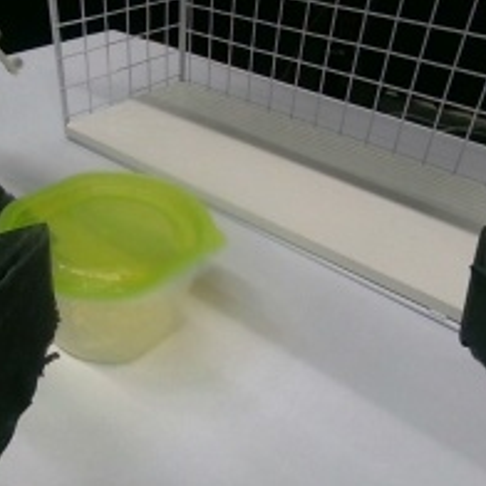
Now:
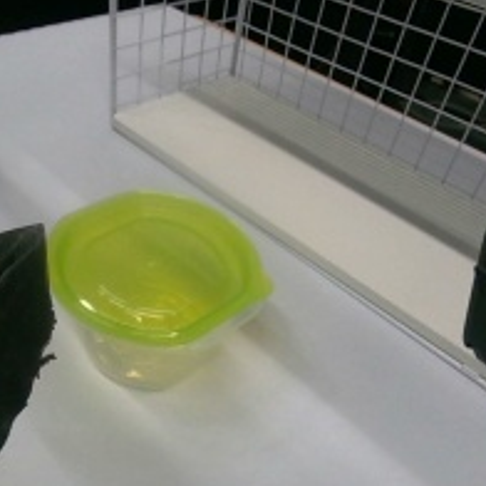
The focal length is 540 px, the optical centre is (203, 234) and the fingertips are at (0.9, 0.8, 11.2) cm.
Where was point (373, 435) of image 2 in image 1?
[345, 381]
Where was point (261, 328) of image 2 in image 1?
[225, 296]
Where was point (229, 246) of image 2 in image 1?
[182, 213]
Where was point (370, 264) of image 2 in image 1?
[329, 228]
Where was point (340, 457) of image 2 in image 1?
[315, 405]
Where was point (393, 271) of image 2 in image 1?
[351, 232]
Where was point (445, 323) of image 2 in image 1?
[404, 272]
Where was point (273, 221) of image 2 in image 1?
[230, 200]
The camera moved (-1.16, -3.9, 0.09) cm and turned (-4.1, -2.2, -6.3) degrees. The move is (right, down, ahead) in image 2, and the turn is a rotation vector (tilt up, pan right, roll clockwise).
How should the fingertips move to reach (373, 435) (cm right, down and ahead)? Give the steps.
In image 1: (345, 381)
Lens distortion: small
With the camera's turn undone = (345, 381) rotated by (4.1, 2.2, 6.3) degrees = (350, 357)
Parallax in y = 357 − 435 = -78 px
Pixels from centre = 357 − 234 = 123 px
Depth = (focal length × move down − pixels from centre × move ahead) / parallax = (540 × (-3.9) − 123 × 0.09) / (-78) = (-2106 − 11.07) / (-78) = -2117.07 / (-78) = 27.1 cm
Right of the camera = (x − centre x) × depth / focal length = (373 − 203) × 27.1 / 540 = 8.5 cm
Down from the camera = (y − centre y) × depth / focal length = (435 − 234) × 27.1 / 540 = 10.1 cm
Offset = (right, down, depth) − fingertips = (8.5, 10.1, 27.1) − (0.9, 0.8, 11.2) = (7.6, 9.3, 15.9) cm
Between the fingers? no
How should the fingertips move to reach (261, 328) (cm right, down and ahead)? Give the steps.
In image 1: (225, 296)
Lens distortion: small
With the camera's turn undone = (225, 296) rotated by (4.1, 2.2, 6.3) degrees = (241, 260)
Parallax in y = 260 − 328 = -68 px
Pixels from centre = 260 − 234 = 26 px
Depth = (focal length × move down − pixels from centre × move ahead) / parallax = (540 × (-3.9) − 26 × 0.09) / (-68) = (-2106 − 2.34) / (-68) = -2108.34 / (-68) = 31.0 cm
Right of the camera = (x − centre x) × depth / focal length = (261 − 203) × 31.0 / 540 = 3.3 cm
Down from the camera = (y − centre y) × depth / focal length = (328 − 234) × 31.0 / 540 = 5.4 cm
Offset = (right, down, depth) − fingertips = (3.3, 5.4, 31.0) − (0.9, 0.8, 11.2) = (2.4, 4.6, 19.8) cm
Between the fingers? no
